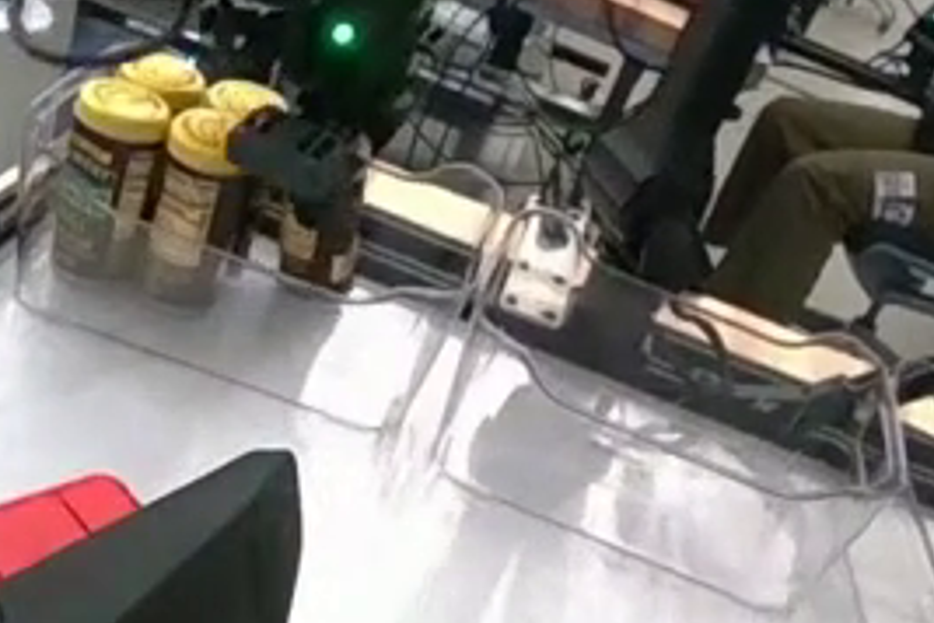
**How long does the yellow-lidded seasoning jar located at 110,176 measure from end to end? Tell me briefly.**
4.4 inches, roughly.

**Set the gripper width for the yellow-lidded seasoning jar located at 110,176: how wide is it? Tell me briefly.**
Close to 1.9 inches.

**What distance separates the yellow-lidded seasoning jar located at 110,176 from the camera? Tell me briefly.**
I'd say 24.5 inches.

